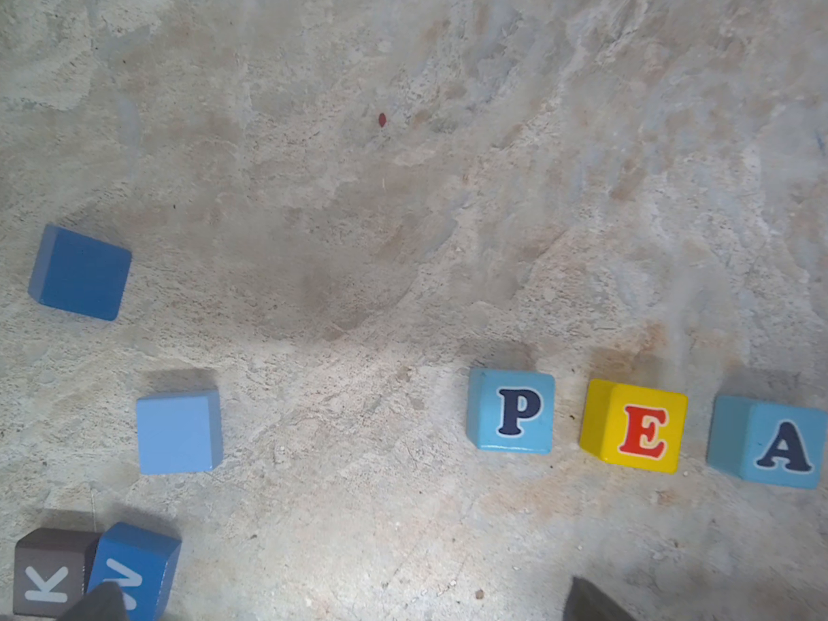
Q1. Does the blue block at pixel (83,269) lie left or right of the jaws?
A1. left

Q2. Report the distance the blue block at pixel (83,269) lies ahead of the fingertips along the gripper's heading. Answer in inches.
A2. 4.4 inches

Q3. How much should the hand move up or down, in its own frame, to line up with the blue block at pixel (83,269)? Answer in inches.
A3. up 1.0 inches

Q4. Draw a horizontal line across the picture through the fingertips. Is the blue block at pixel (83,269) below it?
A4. no

